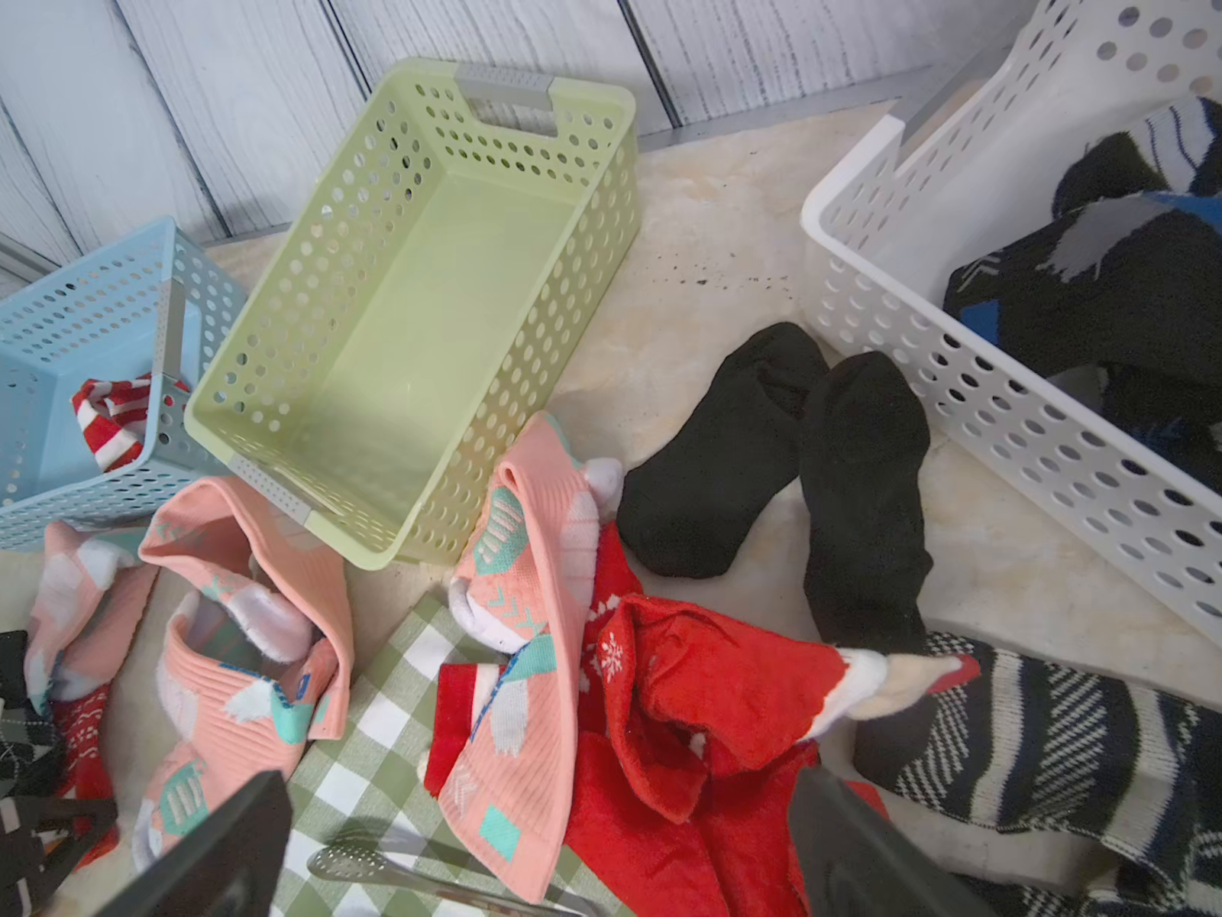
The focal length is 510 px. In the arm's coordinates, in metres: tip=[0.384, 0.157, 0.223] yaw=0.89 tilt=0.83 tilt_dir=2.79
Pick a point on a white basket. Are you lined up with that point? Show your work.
White basket: pixel (1100, 59)
Where the gripper would land if it went straight down: (657, 713)
Error right in the picture ≈ 0.245 m
Error up in the picture ≈ 0.306 m
Picture right, in the arm's axes = (cos(yaw), sin(yaw)) = (cos(0.89), sin(0.89)) = (0.629, 0.777)
Picture up, in the arm's axes = (-sin(yaw), cos(yaw)) = (-0.777, 0.629)
Move = error right · picture right + error up · picture up = 0.245 · (0.629, 0.777) + 0.306 · (-0.777, 0.629) = (-0.084, 0.383) m
Goal = tip + move = (0.384, 0.157) + (-0.084, 0.383) = (0.300, 0.540) m
Length of the move = √((-0.084)² + 0.383²) = 0.392 m
Lined up (within 0.02 m)? 0.392 ≥ 0.02, so no
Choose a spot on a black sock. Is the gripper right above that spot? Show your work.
Black sock: pixel (699, 491)
Where the gripper would land if it went straight down: (657, 713)
Error right in the picture ≈ 0.023 m
Error up in the picture ≈ 0.106 m
Picture right, in the arm's axes = (cos(yaw), sin(yaw)) = (cos(0.89), sin(0.89)) = (0.629, 0.777)
Picture up, in the arm's axes = (-sin(yaw), cos(yaw)) = (-0.777, 0.629)
Move = error right · picture right + error up · picture up = 0.023 · (0.629, 0.777) + 0.106 · (-0.777, 0.629) = (-0.068, 0.085) m
Goal = tip + move = (0.384, 0.157) + (-0.068, 0.085) = (0.316, 0.242) m
Length of the move = √((-0.068)² + 0.085²) = 0.109 m
Lined up (within 0.02 m)? 0.109 ≥ 0.02, so no
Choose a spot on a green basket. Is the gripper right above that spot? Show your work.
Green basket: pixel (424, 300)
Where the gripper would land if it went straight down: (657, 713)
Error right in the picture ≈ -0.173 m
Error up in the picture ≈ 0.273 m
Picture right, in the arm's axes = (cos(yaw), sin(yaw)) = (cos(0.89), sin(0.89)) = (0.629, 0.777)
Picture up, in the arm's axes = (-sin(yaw), cos(yaw)) = (-0.777, 0.629)
Move = error right · picture right + error up · picture up = -0.173 · (0.629, 0.777) + 0.273 · (-0.777, 0.629) = (-0.321, 0.037) m
Goal = tip + move = (0.384, 0.157) + (-0.321, 0.037) = (0.063, 0.194) m
Length of the move = √((-0.321)² + 0.037²) = 0.323 m
Lined up (within 0.02 m)? 0.323 ≥ 0.02, so no
